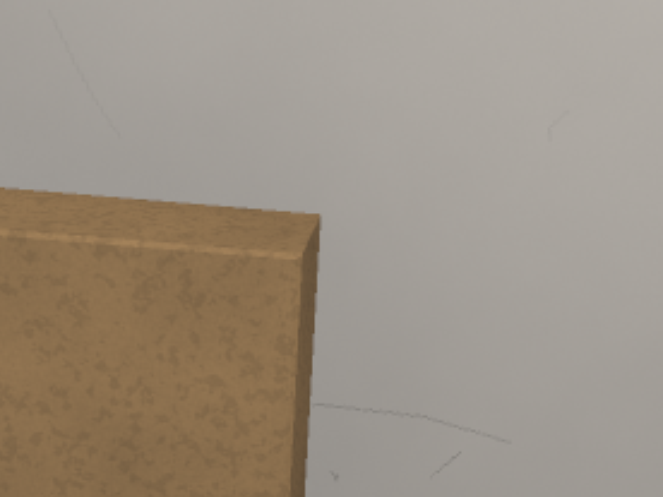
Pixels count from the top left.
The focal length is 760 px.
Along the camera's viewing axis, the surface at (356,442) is 161 mm out.
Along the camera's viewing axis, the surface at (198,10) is 143 mm out.
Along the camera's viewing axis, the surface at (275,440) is 124 mm out.
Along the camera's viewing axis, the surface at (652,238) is 146 mm out.
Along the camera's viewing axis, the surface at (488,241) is 148 mm out.
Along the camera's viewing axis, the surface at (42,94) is 149 mm out.
